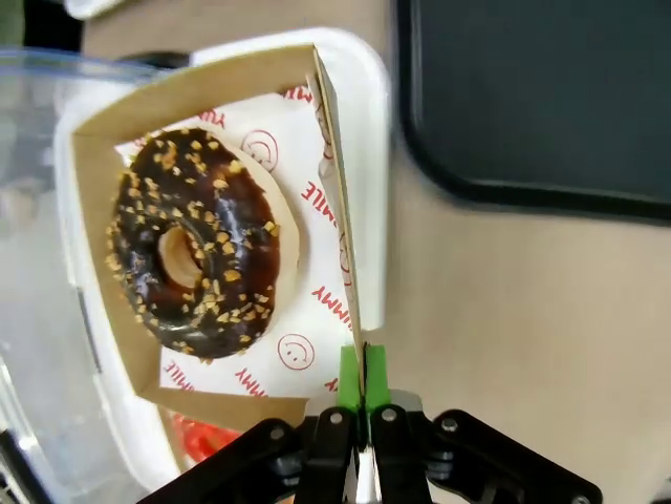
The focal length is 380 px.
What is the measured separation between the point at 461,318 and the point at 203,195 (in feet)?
0.627

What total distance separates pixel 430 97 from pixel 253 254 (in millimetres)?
159

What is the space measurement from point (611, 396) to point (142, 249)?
323 millimetres

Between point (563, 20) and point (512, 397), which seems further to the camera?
point (512, 397)

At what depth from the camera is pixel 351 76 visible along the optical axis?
20.8 centimetres

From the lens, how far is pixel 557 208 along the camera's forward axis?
8.12 inches

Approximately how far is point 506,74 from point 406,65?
6.3 cm

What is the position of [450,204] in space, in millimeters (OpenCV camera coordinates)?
(72, -34, 230)

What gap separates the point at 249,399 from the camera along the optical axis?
17.2 cm

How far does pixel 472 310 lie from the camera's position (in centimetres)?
24.3

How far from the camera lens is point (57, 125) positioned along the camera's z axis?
0.275 meters

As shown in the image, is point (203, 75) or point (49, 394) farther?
point (49, 394)

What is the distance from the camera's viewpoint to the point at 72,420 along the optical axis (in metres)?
0.307

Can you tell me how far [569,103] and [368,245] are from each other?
0.157 meters

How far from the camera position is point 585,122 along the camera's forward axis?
0.189 meters

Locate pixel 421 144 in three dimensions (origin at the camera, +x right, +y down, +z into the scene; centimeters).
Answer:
(5.3, -7.0, 22.3)

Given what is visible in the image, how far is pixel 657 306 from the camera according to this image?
0.655 feet

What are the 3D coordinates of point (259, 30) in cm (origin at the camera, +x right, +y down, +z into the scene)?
(-5.5, -16.3, 23.7)

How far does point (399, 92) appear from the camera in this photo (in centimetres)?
21.7

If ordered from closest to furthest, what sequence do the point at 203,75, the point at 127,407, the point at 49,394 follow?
the point at 203,75 → the point at 49,394 → the point at 127,407

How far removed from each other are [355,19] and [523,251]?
0.186m

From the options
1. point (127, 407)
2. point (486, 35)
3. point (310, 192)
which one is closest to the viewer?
point (310, 192)

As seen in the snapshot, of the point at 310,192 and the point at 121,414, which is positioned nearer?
the point at 310,192
